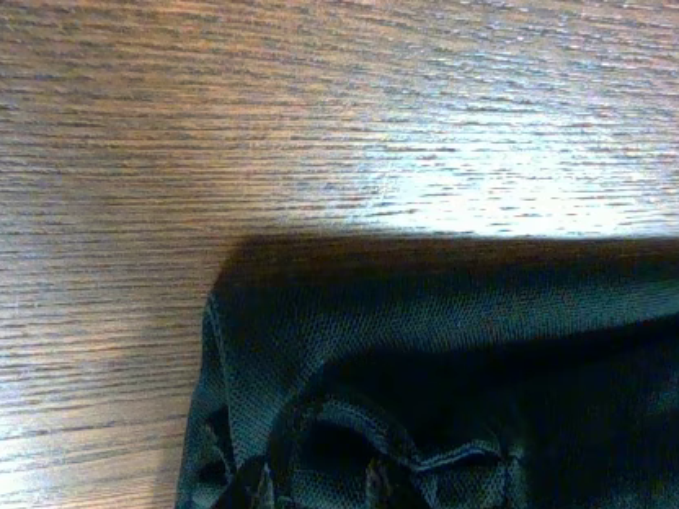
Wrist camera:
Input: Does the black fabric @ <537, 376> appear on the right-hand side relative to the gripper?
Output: yes
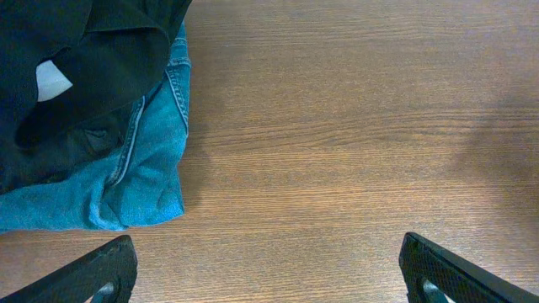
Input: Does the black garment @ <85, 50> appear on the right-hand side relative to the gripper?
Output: no
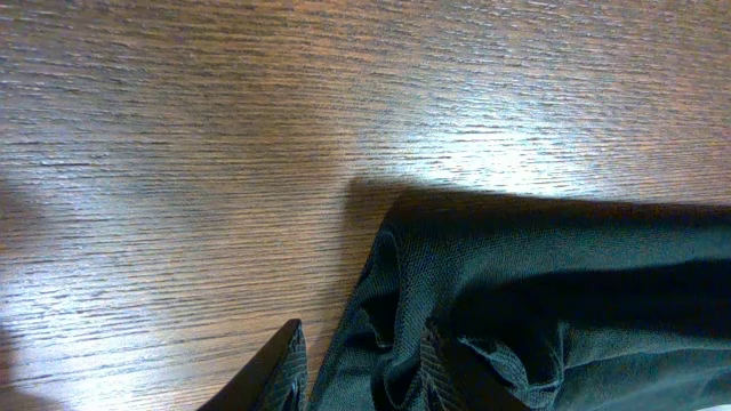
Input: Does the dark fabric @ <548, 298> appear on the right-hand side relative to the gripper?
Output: yes
